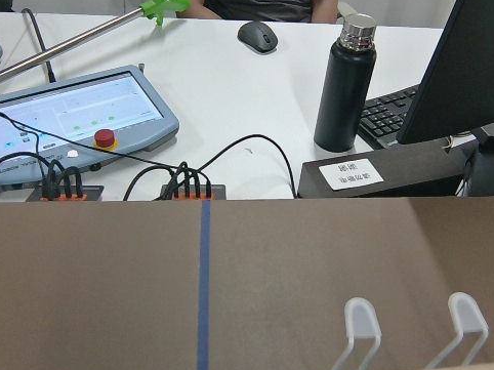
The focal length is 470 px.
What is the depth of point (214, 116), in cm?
80.9
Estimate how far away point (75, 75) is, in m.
0.88
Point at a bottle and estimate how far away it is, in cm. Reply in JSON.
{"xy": [353, 55], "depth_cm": 67.3}
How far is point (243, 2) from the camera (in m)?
1.32
